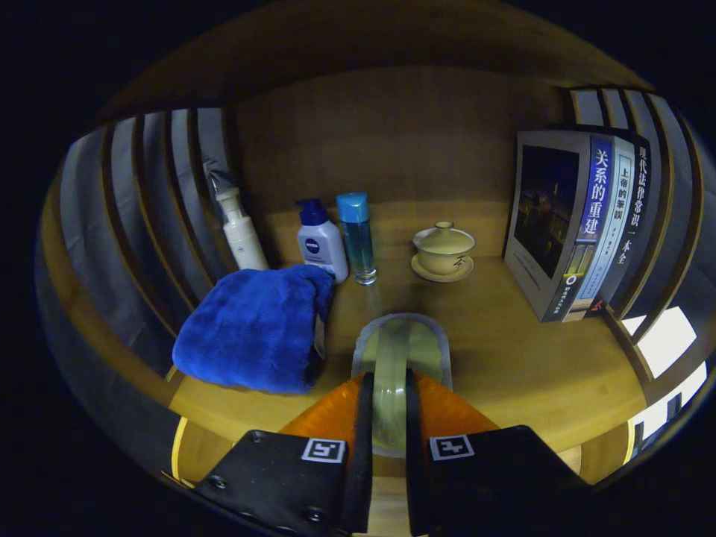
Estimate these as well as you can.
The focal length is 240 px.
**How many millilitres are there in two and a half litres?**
2,500 millilitres

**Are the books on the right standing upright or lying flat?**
Standing upright

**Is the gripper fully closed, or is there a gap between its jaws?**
The gripper is not fully closed, as there is a gap between its jaws with a pale object in it.

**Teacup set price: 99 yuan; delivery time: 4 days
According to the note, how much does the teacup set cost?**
The teacup set costs 99 yuan.

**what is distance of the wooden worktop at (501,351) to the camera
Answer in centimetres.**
I'd say 20.4 centimeters.

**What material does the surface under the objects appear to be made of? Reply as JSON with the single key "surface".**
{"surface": "wood"}

